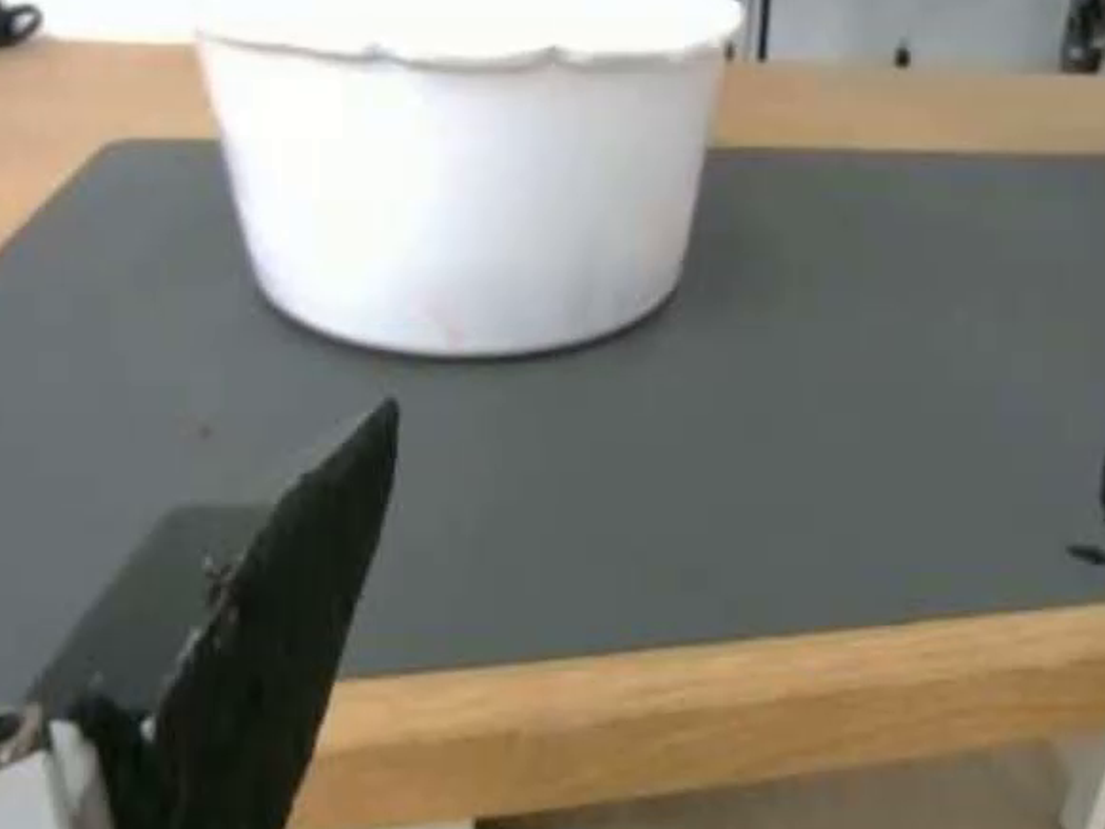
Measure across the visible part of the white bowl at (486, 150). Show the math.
Physical size: about 17.9 cm
Edges: (222, 140), (699, 159)
Size in the image = sqrt((699 - 222)^2 + (159 - 140)^2) = 477 px
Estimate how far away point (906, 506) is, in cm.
29.9
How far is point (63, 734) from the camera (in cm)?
7.6
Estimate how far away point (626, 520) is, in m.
0.282
